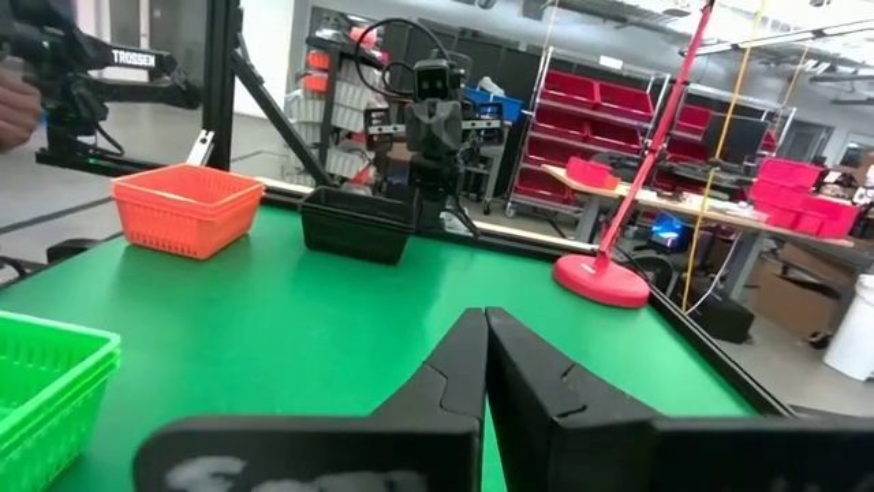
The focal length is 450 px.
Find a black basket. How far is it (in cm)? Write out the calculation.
Position in the image: (357, 224)
Edges: (302, 214), (409, 236)
Size in the image = √((409 - 302)² + (236 - 214)²) = 109 px
True size ≈ 13.7 cm
Depth = focal length · true size / size in the image = 450 · 13.7 / 109 = 56.6 cm
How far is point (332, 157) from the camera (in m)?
2.554
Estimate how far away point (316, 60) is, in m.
2.408
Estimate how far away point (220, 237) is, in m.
0.504
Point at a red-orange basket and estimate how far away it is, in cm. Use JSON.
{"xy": [186, 204], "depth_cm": 44.9}
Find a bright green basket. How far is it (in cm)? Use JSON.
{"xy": [59, 357], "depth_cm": 22.7}
